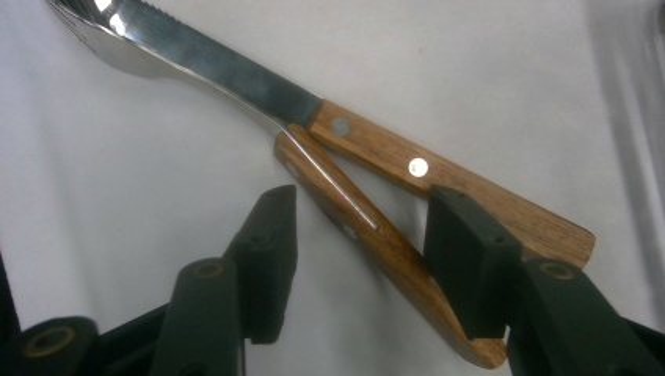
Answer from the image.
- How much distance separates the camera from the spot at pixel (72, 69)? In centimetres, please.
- Approximately 11.3 centimetres.
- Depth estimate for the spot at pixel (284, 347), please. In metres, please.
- Approximately 0.117 metres.
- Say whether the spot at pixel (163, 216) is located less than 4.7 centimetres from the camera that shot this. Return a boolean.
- False
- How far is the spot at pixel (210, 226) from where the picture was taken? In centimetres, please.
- Approximately 11.5 centimetres.
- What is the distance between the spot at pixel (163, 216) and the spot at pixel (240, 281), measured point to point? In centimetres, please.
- Approximately 6.1 centimetres.
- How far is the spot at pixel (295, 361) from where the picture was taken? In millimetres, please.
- Approximately 117 millimetres.
